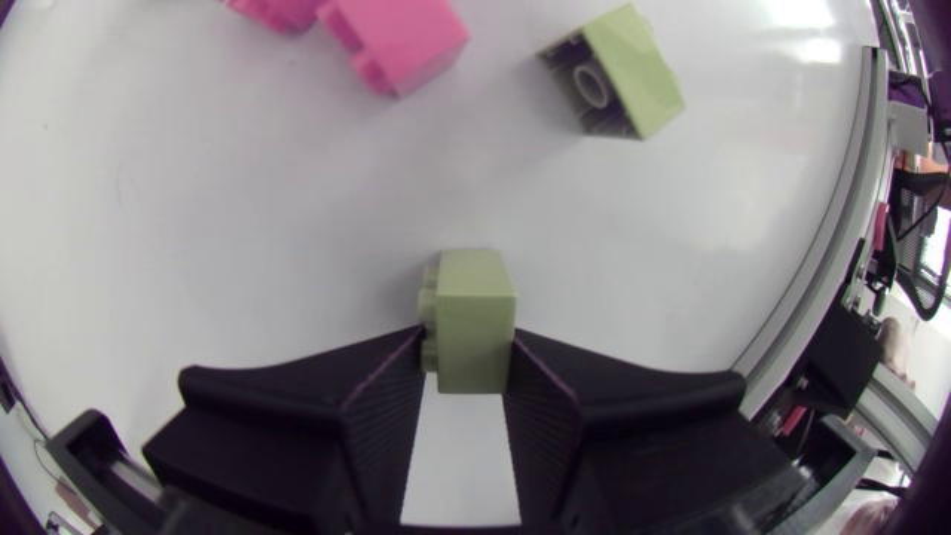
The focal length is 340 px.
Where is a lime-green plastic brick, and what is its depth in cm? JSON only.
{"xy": [467, 294], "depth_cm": 8.1}
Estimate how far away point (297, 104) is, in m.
0.09
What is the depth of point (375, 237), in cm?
10.4
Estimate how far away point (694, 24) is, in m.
0.09
